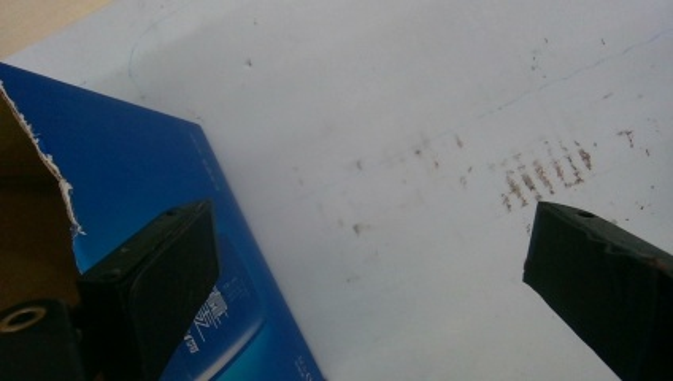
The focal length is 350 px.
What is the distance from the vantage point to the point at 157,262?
6.8 cm

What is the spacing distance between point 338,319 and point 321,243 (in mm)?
66

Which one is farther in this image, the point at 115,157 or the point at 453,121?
the point at 453,121

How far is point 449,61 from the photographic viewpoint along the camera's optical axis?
0.856 ft

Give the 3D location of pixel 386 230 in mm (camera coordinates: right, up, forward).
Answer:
(40, -32, 275)

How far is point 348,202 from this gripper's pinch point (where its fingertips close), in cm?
16.3

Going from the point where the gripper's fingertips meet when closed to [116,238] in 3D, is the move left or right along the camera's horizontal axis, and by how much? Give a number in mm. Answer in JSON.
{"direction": "left", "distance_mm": 101}

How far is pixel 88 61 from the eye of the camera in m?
0.286

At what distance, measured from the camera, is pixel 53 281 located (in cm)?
21.4

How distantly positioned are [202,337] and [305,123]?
0.558ft

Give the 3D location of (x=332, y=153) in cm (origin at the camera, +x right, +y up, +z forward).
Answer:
(-0.3, 3.0, 27.4)

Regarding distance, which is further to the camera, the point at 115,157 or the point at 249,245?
the point at 249,245

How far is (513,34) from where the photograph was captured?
0.256m

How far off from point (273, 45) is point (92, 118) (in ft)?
0.493

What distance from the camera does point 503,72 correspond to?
258 mm

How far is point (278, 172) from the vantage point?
279mm

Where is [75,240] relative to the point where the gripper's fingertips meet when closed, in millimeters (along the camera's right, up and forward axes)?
(-105, -11, 11)

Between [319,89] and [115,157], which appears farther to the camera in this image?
[319,89]

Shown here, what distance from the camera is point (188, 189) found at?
0.714 feet

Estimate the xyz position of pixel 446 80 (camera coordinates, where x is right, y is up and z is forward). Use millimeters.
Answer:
(84, 85, 262)

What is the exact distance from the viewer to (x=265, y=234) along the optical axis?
284mm

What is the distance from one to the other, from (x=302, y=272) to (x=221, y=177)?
101 millimetres

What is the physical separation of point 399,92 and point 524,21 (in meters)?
0.105

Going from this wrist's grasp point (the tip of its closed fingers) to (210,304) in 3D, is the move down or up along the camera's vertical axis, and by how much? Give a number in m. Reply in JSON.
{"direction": "down", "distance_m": 0.053}

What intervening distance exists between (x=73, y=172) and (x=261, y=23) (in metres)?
0.188
